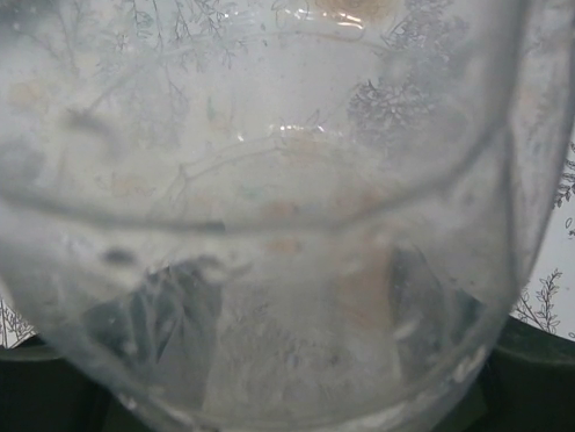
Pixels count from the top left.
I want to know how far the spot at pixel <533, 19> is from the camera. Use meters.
Depth: 0.201 meters.

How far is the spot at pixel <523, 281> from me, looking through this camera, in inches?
Around 8.6 inches.

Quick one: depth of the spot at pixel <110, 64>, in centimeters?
Close to 21.2 centimeters.

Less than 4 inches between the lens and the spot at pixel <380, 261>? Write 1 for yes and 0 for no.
0

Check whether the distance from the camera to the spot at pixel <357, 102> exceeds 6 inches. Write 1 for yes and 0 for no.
1

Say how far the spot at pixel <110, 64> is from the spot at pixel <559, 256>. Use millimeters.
234 millimeters or so.

